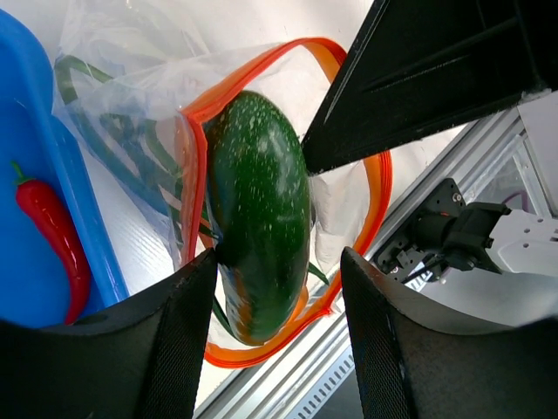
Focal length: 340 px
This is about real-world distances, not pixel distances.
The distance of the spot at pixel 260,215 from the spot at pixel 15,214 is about 13 inches.
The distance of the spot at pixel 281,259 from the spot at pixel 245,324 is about 2 inches.
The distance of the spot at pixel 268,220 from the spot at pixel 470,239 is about 15 inches.
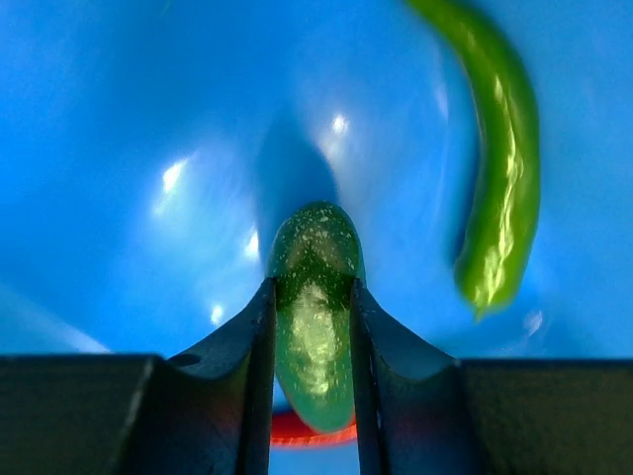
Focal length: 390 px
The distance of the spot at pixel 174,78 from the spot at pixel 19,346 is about 6 inches.
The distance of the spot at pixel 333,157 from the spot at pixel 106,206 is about 4 inches.
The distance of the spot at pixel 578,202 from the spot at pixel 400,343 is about 6 inches.
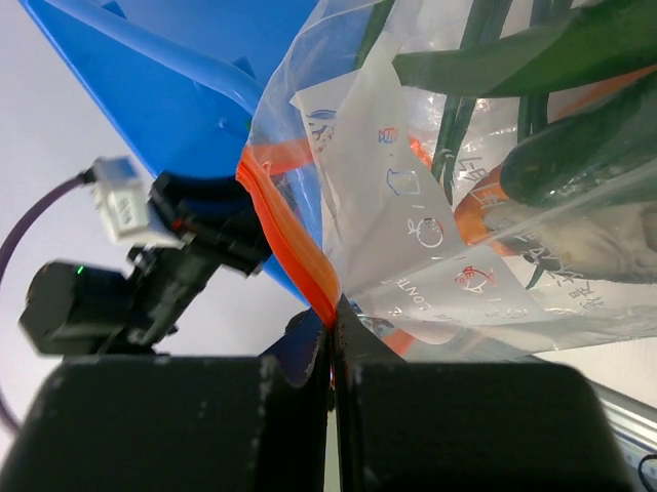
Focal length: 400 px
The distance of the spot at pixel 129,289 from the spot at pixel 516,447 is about 14 inches.
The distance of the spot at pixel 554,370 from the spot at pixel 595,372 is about 19 inches.
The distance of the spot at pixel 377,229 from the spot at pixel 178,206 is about 8 inches.
